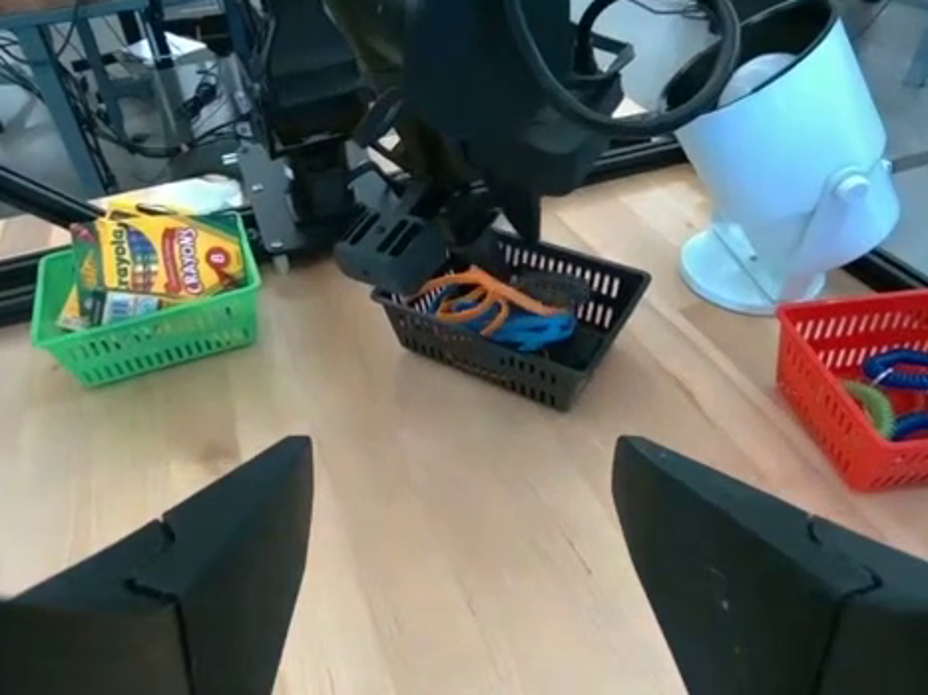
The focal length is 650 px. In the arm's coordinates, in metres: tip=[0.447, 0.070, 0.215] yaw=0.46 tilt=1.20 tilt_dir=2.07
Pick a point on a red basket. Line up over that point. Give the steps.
Red basket: at (913, 349)
Going straight down, the gripper lands: below the picture
Offset right in the picture ~ 0.288 m
Offset up in the picture ~ 0.240 m
Picture right, in the arm's axes = (cos(yaw), sin(yaw)) = (cos(0.46), sin(0.46)) = (0.896, 0.444)
Picture up, in the arm's axes = (-sin(yaw), cos(yaw)) = (-0.444, 0.896)
Move = offset right * picture right + offset up * picture up = 0.288 * (0.896, 0.444) + 0.240 * (-0.444, 0.896) = (0.151, 0.343) m
New position = tip + move = (0.447, 0.070) + (0.151, 0.343) = (0.598, 0.413) m
Distance to move = sqrt(0.151**2 + 0.343**2) = 0.375 m
Lined up to begin with (within 0.02 m)? 0.375 >= 0.02, so no
